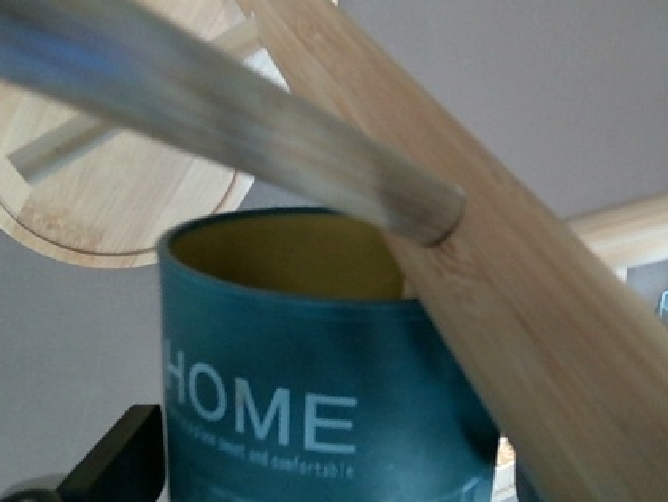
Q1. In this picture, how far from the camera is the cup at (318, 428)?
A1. roughly 4.2 inches

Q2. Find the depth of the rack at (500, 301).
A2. roughly 2.9 inches

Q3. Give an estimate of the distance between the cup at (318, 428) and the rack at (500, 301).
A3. roughly 1.8 inches

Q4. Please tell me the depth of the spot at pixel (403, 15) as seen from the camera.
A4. roughly 12.6 inches

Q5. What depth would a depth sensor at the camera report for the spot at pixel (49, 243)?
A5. roughly 13.0 inches

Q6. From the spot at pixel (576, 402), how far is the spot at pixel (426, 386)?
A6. roughly 1.8 inches

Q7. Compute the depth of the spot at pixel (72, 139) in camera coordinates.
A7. roughly 6.7 inches

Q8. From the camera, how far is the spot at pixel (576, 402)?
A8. roughly 2.5 inches

